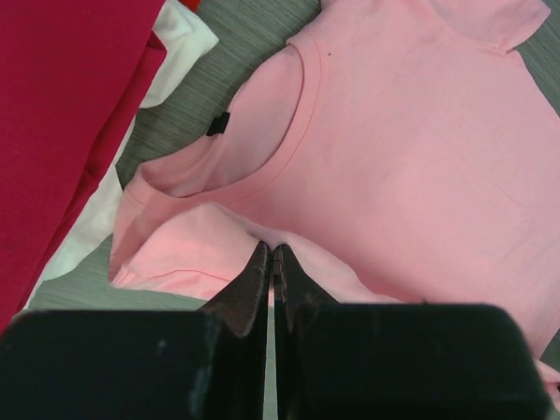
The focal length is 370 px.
The depth of the point at (218,142) is 10.8 inches.
The point at (22,114) is at a depth of 7.0 inches.
The point at (373,8) appears at a camera distance of 11.5 inches.
From the point at (390,243) to the point at (373,8) it is 8.4 inches.
